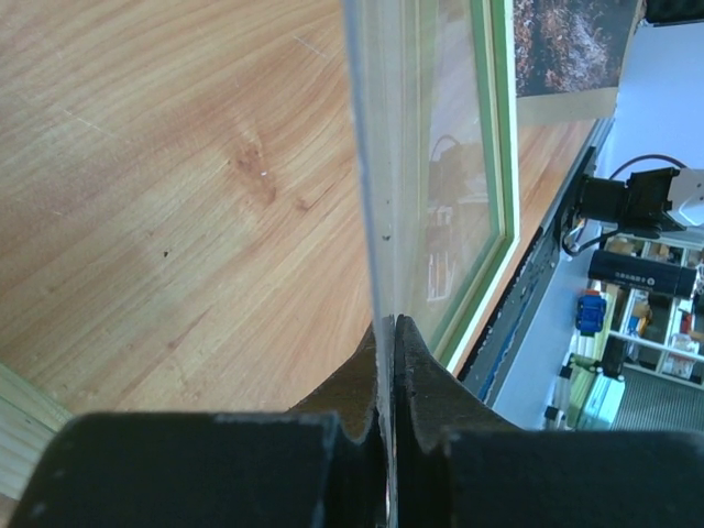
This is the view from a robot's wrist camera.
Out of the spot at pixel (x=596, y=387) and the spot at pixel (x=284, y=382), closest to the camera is the spot at pixel (x=284, y=382).
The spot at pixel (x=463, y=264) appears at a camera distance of 36.0 centimetres.
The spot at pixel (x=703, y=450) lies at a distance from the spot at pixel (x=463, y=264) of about 33.5 centimetres.
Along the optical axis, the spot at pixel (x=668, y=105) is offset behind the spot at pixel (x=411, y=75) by 56.3 centimetres.
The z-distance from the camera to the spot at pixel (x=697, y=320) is 350.6 centimetres.
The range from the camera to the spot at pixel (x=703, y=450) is 3.0 centimetres.
